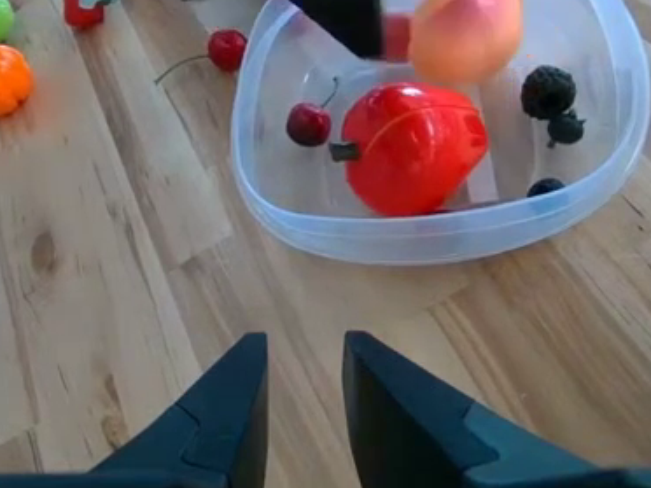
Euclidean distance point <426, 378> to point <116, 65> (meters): 0.391
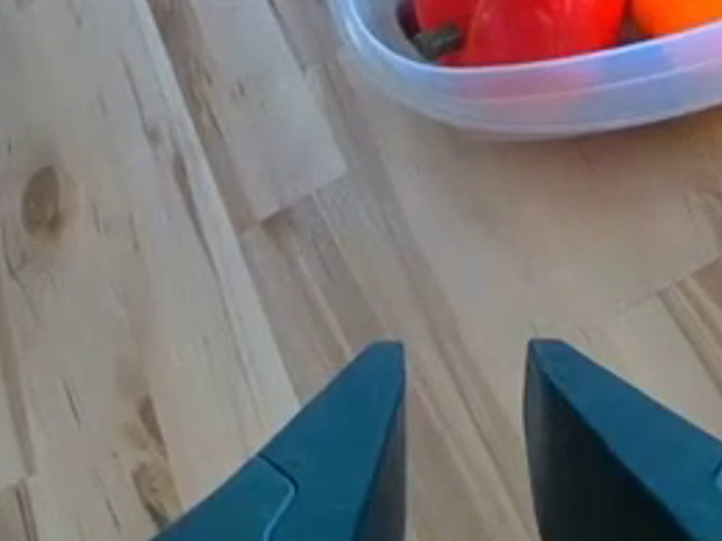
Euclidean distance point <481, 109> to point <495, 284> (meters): 0.052
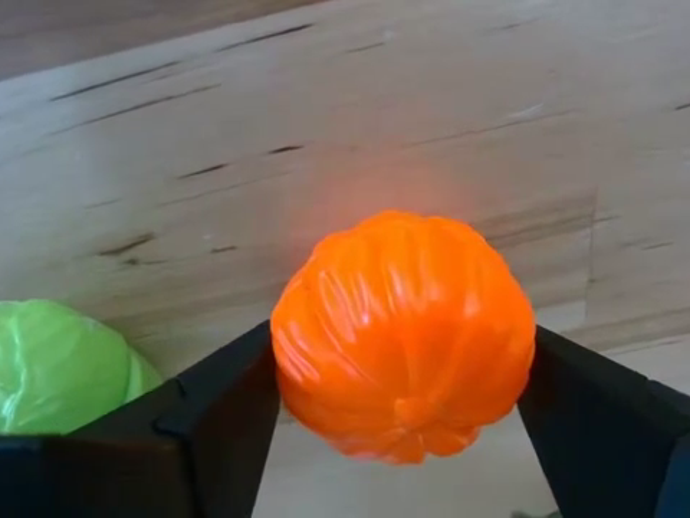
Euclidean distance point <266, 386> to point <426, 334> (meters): 0.034
